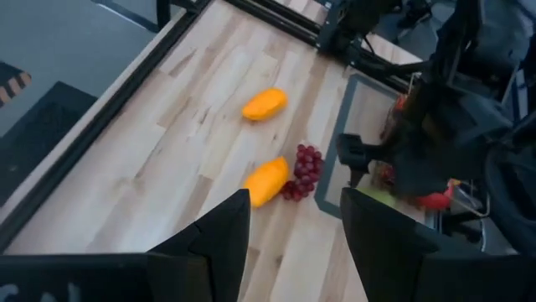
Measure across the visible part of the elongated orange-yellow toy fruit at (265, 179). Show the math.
Real size ≈ 6.0 cm
Edge pixels: (255, 169), (278, 192)
Apparent size = √((278 - 255)² + (192 - 169)²) = 33 px
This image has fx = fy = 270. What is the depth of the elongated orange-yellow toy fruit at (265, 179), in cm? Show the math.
Depth = focal length × real size / apparent size = 270 × 6.0 / 33 = 49.1 cm
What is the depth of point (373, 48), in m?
0.768
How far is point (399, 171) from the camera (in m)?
0.374
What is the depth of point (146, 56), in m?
0.576
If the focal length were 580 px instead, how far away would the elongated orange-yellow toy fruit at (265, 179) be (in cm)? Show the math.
Depth = focal length × real size / apparent size = 580 × 6.0 / 33 = 105.5 cm
